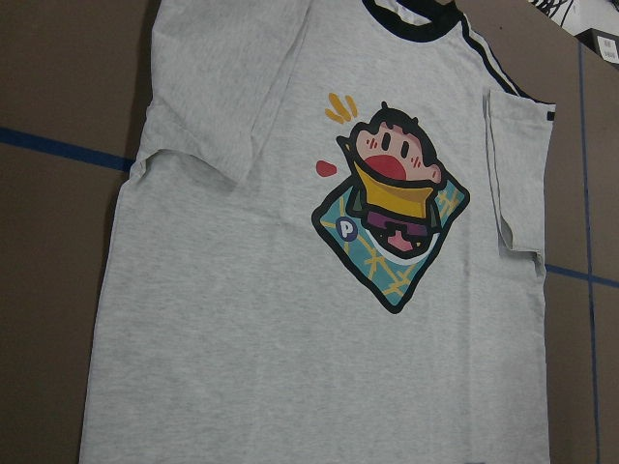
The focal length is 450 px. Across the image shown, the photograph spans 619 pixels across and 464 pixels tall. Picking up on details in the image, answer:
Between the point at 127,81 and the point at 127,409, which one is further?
the point at 127,81

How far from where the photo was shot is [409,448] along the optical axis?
432 mm

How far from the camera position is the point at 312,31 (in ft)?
1.434

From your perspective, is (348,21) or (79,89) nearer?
(79,89)

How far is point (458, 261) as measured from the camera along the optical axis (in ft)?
1.667

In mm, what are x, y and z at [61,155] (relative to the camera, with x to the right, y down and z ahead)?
(-168, -54, 303)

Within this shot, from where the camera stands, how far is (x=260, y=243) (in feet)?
1.232

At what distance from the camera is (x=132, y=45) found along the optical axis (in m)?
0.341

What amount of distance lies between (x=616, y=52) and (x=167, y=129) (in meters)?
0.993

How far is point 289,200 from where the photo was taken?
39.7 cm

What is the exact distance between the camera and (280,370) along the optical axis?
370 millimetres

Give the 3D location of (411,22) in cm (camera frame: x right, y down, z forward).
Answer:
(11.7, -24.4, 51.6)

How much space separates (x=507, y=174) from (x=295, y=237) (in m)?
0.331

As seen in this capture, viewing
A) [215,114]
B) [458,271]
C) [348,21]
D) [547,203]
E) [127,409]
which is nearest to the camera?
[127,409]

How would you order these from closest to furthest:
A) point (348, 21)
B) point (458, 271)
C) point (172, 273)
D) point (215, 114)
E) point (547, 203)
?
point (172, 273) < point (215, 114) < point (348, 21) < point (458, 271) < point (547, 203)

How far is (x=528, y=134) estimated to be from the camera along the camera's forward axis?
60.4 centimetres

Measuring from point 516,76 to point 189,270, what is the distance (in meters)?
0.537

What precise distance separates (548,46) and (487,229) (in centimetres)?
35.4

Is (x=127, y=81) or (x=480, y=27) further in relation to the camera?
(x=480, y=27)

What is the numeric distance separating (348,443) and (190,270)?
0.208 meters

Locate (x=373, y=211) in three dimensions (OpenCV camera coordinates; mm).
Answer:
(64, -23, 449)

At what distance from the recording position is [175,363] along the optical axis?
0.325 metres

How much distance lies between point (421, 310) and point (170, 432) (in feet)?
0.877
